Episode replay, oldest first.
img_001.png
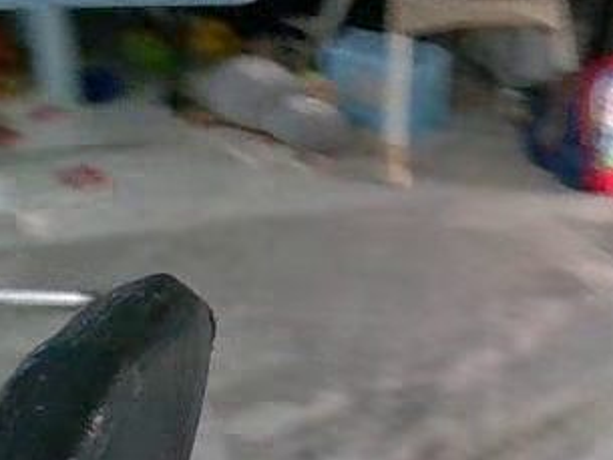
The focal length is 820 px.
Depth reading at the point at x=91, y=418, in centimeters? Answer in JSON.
{"result_cm": 6.9}
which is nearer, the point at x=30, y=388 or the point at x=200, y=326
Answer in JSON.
{"result": "point at x=30, y=388"}
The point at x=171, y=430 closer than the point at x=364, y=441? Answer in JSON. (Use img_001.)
{"result": true}
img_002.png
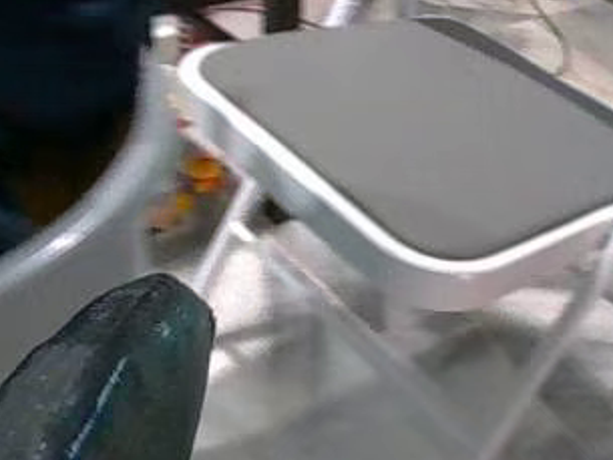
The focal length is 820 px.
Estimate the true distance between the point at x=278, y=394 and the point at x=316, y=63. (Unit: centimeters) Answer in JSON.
{"result_cm": 40.4}
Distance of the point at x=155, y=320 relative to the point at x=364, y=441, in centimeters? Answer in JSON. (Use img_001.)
{"result_cm": 104.2}
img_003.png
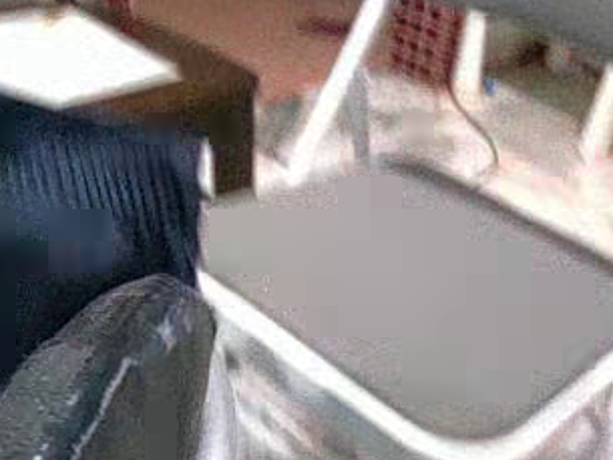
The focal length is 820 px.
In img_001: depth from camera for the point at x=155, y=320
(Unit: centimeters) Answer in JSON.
{"result_cm": 8.8}
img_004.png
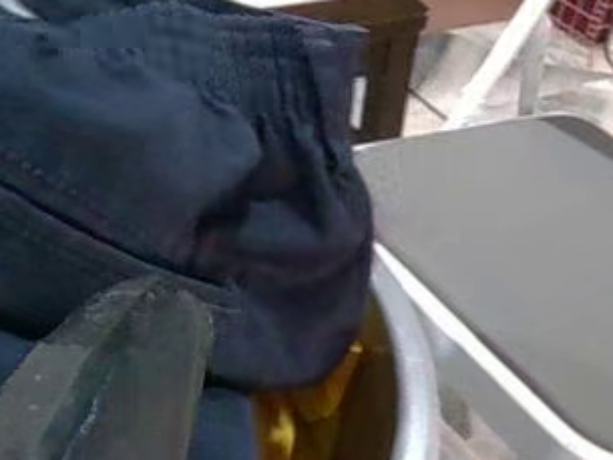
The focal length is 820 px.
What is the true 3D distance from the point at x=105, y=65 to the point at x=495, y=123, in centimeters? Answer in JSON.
{"result_cm": 64.7}
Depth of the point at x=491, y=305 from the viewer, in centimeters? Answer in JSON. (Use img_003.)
{"result_cm": 68.0}
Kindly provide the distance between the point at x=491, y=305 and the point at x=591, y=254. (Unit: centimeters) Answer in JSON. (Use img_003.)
{"result_cm": 16.4}
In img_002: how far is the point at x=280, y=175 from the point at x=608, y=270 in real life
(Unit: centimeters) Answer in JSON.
{"result_cm": 27.9}
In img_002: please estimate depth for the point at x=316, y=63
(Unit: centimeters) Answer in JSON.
{"result_cm": 80.3}
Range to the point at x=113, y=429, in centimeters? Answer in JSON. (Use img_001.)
{"result_cm": 7.1}
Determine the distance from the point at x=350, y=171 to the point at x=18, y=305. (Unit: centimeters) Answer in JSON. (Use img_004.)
{"result_cm": 10.5}
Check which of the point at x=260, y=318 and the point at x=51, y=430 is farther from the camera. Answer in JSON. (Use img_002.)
{"result": "point at x=260, y=318"}
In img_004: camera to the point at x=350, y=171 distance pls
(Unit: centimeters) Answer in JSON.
{"result_cm": 24.5}
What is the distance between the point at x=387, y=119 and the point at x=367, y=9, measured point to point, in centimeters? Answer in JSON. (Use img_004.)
{"result_cm": 12.9}
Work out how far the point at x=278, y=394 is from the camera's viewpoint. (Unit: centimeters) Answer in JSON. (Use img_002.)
{"result_cm": 98.6}
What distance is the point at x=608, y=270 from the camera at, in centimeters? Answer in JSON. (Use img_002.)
{"result_cm": 65.5}
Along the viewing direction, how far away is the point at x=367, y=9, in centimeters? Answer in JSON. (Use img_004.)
{"result_cm": 89.7}
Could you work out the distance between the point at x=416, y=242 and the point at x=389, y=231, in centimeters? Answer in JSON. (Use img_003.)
{"result_cm": 2.9}
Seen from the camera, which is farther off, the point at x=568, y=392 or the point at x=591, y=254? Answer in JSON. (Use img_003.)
{"result": "point at x=591, y=254"}
